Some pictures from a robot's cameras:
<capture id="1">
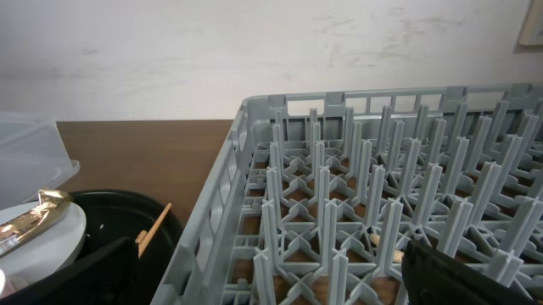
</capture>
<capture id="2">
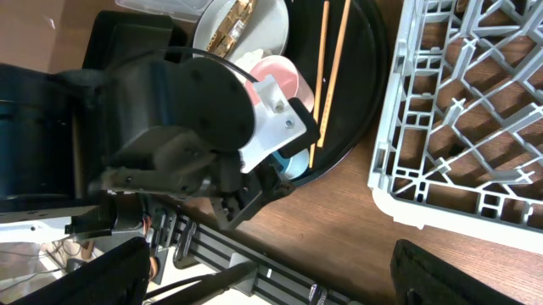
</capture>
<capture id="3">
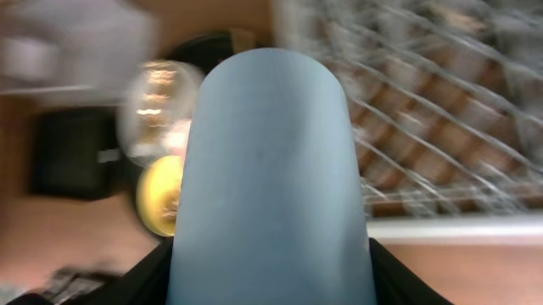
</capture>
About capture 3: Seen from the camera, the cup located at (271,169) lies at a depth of 73 millimetres.
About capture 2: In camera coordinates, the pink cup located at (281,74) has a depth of 343 millimetres.
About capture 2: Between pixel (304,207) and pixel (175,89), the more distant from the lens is pixel (304,207).
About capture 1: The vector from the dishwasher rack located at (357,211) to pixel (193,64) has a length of 466 millimetres.
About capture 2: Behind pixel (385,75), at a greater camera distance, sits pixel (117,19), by 272 millimetres.
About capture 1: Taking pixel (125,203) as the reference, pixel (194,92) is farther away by 252 millimetres.
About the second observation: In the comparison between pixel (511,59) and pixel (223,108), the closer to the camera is pixel (223,108).
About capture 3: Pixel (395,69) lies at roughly 329 millimetres from the camera.
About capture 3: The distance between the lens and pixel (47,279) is 597 millimetres.
